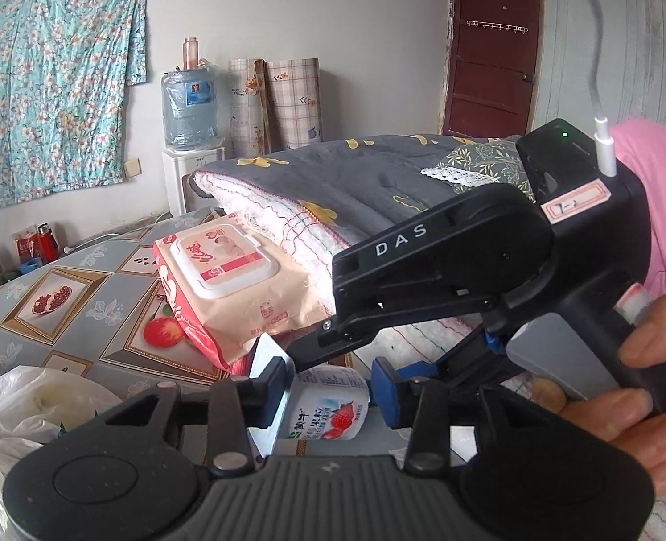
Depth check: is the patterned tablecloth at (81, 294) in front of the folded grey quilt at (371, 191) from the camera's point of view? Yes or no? Yes
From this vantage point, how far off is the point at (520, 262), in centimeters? Approx. 11.3 cm
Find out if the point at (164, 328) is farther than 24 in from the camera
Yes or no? No
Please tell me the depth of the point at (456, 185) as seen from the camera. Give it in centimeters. Approx. 53.3 cm
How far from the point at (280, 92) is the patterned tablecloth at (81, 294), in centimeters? Approx. 146.4 cm
